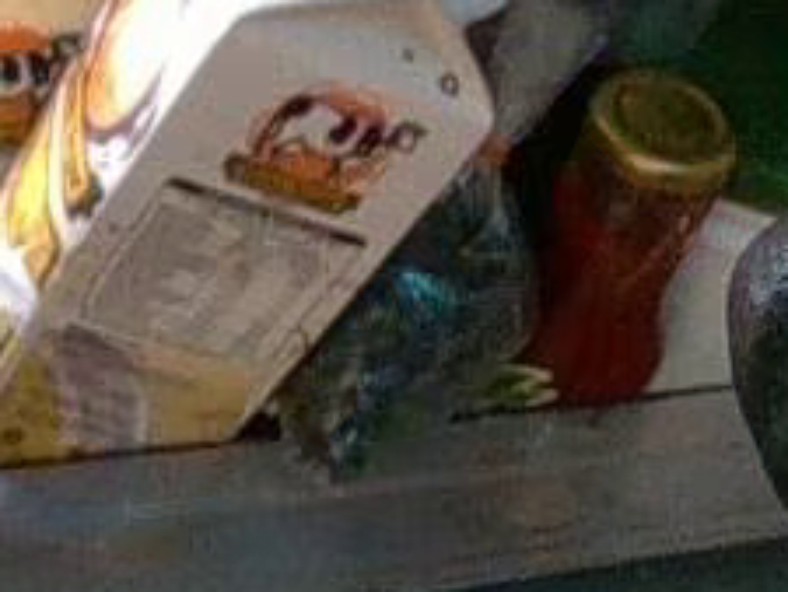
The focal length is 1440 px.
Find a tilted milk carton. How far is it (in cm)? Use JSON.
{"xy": [222, 162], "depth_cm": 31.1}
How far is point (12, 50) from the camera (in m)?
0.381
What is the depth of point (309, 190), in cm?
31.8
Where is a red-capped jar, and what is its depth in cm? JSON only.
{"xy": [628, 222], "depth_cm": 36.3}
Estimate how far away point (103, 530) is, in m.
0.394
